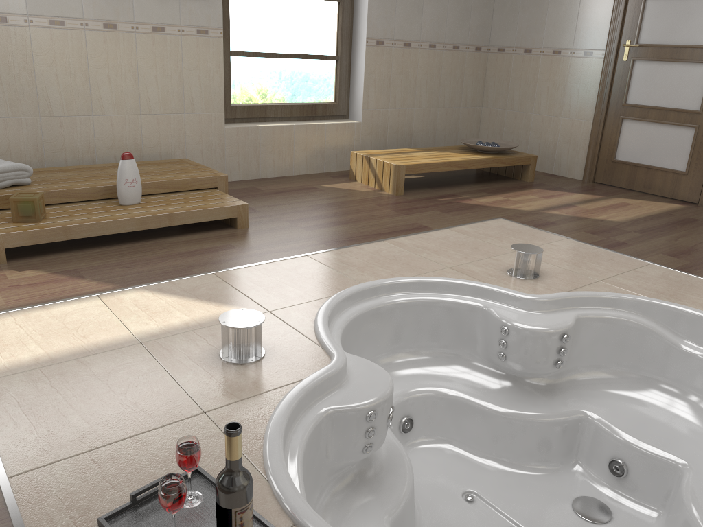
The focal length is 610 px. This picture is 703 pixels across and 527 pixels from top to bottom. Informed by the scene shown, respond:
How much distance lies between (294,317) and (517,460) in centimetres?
111

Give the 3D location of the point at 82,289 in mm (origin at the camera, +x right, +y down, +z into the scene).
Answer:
(-1098, 105, 2481)

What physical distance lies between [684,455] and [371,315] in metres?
1.30

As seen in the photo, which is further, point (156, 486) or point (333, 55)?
point (333, 55)

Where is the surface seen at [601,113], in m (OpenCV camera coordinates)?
(2.06, -1.24, 5.02)

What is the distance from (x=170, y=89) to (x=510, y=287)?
2.66 metres

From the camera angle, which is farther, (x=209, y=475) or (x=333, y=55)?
(x=333, y=55)

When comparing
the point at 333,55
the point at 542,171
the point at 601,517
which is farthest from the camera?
the point at 542,171

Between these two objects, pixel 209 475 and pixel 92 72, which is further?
pixel 92 72

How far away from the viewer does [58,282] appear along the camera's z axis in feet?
8.32

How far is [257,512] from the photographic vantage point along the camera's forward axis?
132 cm

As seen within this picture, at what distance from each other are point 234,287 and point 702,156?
3.74 m

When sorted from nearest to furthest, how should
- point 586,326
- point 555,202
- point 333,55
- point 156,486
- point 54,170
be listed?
1. point 156,486
2. point 586,326
3. point 54,170
4. point 555,202
5. point 333,55

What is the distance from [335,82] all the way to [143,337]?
3.52 m

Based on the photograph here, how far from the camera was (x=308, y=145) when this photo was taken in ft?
16.0

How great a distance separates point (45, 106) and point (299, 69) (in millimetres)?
1953

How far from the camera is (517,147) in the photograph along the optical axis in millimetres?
5741

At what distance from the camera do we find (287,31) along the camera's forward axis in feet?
15.4

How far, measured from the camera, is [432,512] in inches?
89.3

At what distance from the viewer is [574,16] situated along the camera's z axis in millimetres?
5074

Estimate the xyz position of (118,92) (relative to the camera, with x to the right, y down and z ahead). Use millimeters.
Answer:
(-1485, -1087, 3879)

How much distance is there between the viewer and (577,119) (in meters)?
5.21

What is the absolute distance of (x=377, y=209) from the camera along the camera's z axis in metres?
3.96
